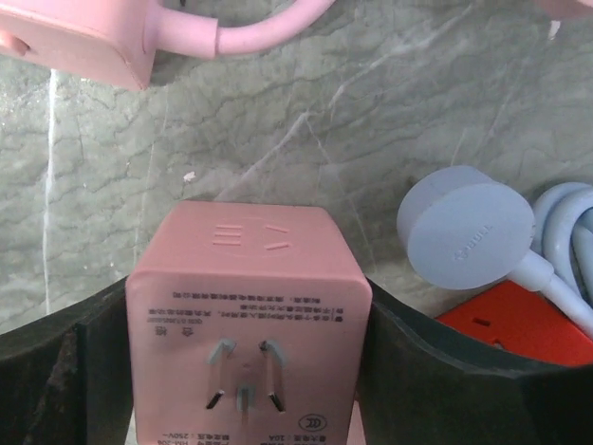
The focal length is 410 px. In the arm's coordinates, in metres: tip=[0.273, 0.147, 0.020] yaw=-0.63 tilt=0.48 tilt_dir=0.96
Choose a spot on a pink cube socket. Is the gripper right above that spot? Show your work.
Pink cube socket: pixel (249, 285)
Where the gripper would land: (247, 277)
Error right in the image ≈ 0.003 m
Error up in the image ≈ 0.023 m
Image right, in the arm's axes = (cos(yaw), sin(yaw)) = (cos(-0.63), sin(-0.63)) = (0.808, -0.589)
Image up, in the arm's axes = (-sin(yaw), cos(yaw)) = (0.589, 0.808)
Move = error right × image right + error up × image up = 0.003 × (0.808, -0.589) + 0.023 × (0.589, 0.808) = (0.016, 0.017) m
Goal = tip + move = (0.273, 0.147) + (0.016, 0.017) = (0.289, 0.164) m
Distance to move = √(0.016² + 0.017²) = 0.023 m
Lined up (within 0.02 m)? 0.023 ≥ 0.02, so no
